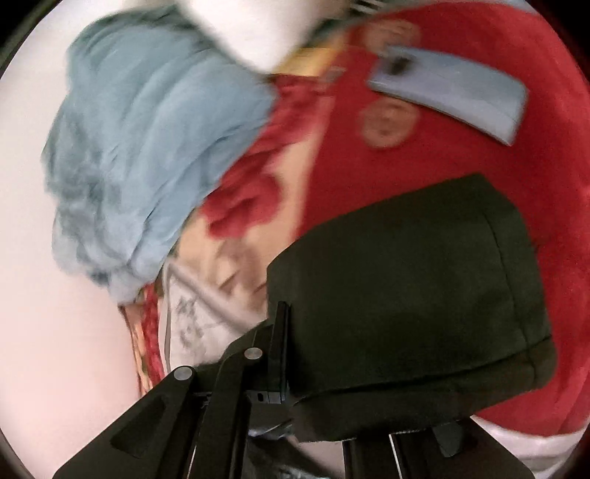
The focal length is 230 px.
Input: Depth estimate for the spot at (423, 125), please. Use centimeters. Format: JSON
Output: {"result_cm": 9.9}
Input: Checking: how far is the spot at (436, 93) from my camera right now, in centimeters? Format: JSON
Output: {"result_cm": 8.9}
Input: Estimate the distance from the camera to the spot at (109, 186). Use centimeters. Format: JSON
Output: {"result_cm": 27.9}
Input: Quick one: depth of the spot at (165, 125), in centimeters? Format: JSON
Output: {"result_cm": 22.9}
